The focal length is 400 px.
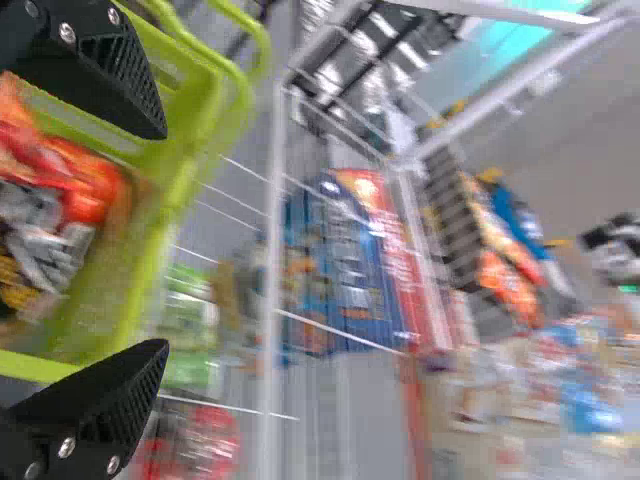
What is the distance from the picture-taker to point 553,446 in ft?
0.93

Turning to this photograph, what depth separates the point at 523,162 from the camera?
6.414 ft

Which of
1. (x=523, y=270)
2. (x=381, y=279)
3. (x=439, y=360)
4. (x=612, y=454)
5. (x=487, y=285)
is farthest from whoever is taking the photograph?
(x=523, y=270)

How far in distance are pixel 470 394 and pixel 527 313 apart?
1.01 meters

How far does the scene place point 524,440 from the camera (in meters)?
0.29

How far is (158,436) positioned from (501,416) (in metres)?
0.44

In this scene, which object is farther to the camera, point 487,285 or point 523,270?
point 523,270

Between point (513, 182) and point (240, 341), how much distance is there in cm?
189.3

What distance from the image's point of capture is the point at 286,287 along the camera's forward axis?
522 mm

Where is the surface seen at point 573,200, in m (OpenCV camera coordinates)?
(1.318, -0.198, 2.070)

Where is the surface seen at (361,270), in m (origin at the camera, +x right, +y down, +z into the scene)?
(0.047, 0.042, 0.505)

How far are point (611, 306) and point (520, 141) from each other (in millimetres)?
1797

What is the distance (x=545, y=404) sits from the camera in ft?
0.97

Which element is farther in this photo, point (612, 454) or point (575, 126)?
point (575, 126)

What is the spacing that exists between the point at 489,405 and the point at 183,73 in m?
0.43

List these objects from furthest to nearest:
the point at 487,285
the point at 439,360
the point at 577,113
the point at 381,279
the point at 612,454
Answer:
the point at 577,113
the point at 487,285
the point at 381,279
the point at 439,360
the point at 612,454

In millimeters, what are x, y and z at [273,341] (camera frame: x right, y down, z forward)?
(-38, 78, 295)

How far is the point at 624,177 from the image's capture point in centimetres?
195.3

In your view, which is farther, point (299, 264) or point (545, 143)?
point (545, 143)

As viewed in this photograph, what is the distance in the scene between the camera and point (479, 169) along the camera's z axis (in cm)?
200.6

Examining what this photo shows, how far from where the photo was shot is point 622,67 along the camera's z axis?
5.388 feet

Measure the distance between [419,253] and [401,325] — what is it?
0.390 feet

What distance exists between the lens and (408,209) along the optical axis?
1.978 feet
